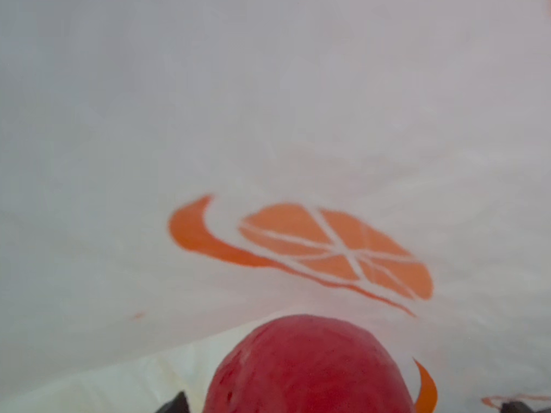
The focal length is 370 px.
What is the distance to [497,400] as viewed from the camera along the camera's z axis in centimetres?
16.0

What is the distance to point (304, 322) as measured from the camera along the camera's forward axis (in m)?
0.092

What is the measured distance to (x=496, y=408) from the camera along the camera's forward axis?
0.520ft

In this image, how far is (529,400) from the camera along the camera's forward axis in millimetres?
154
